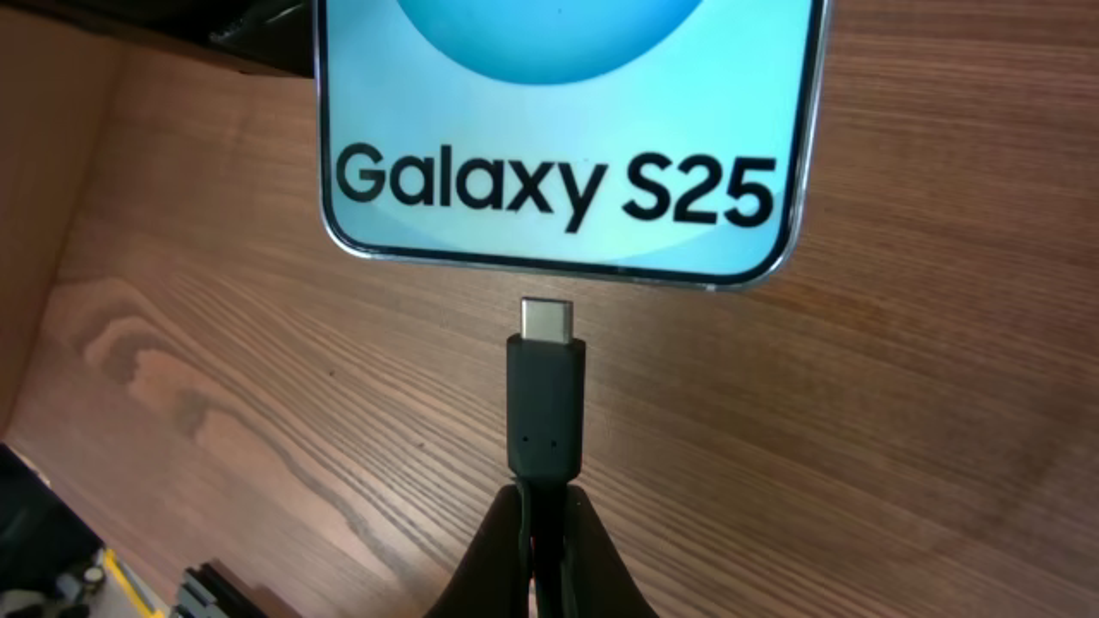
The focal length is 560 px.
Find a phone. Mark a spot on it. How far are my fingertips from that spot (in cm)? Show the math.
Where the fingertips would meet: pixel (543, 512), depth ≈ 9.5 cm
Phone: pixel (567, 136), depth ≈ 7.9 cm
Ahead = object depth - fingertip depth = 7.9 - 9.5 = -1.6 cm
Right of the fingertips ≈ 0.3 cm
Down from the fingertips ≈ -5.9 cm
Total distance = √(ahead² + right² + down²) = √((-1.6)² + 0.3² + (-5.9)²) = 6.1 cm
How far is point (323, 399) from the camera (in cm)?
44.1
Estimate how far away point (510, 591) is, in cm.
6.2
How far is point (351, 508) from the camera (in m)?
0.413
